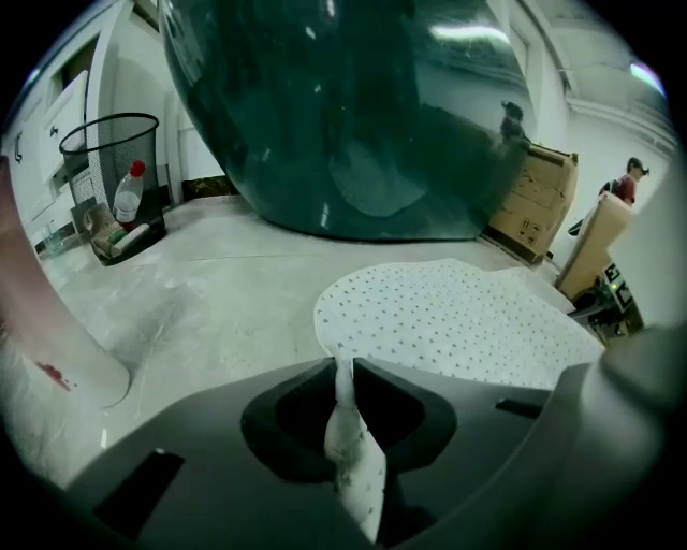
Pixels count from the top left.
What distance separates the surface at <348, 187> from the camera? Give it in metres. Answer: 0.23 m
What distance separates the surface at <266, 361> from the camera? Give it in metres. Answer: 0.12 m
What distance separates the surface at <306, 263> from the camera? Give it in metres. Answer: 0.24 m
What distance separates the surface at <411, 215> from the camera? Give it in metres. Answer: 0.31 m
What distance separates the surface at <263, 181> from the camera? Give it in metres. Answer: 0.24 m
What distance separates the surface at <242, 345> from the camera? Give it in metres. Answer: 0.12 m
